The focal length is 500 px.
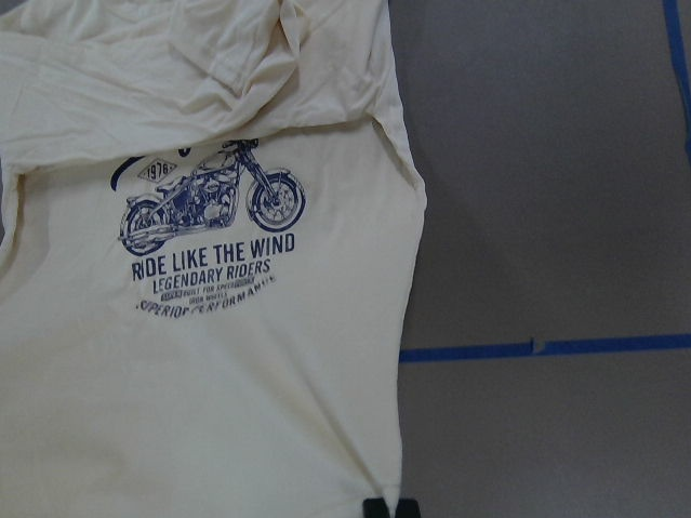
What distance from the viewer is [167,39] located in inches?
17.85

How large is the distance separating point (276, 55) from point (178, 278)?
0.21 metres

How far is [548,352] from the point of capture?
37.4 centimetres

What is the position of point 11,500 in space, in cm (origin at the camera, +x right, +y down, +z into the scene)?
(-28.5, 20.6, 42.5)

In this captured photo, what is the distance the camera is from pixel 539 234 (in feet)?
1.26

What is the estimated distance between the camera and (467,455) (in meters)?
0.38

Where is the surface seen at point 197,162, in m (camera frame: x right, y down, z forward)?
(-0.131, -0.085, 0.443)

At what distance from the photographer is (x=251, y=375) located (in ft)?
1.31

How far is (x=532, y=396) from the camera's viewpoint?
372 millimetres

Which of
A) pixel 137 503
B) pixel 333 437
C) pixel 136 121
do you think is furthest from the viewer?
pixel 136 121

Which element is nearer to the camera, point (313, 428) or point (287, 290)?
point (313, 428)

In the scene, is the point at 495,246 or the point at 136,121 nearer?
the point at 495,246

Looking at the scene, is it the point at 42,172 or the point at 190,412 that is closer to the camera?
the point at 190,412

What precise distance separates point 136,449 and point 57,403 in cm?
9.2

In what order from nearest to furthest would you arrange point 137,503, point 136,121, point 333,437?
point 333,437
point 137,503
point 136,121

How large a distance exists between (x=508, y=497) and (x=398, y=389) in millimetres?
110

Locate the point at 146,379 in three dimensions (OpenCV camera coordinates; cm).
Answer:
(-16.7, 10.1, 42.1)

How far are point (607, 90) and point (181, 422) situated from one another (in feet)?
1.40

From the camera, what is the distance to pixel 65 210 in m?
0.47

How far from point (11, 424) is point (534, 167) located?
0.49m

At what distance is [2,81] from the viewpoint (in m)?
0.49

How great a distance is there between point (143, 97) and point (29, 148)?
0.13m

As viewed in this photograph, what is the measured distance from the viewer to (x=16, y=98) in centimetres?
49.0
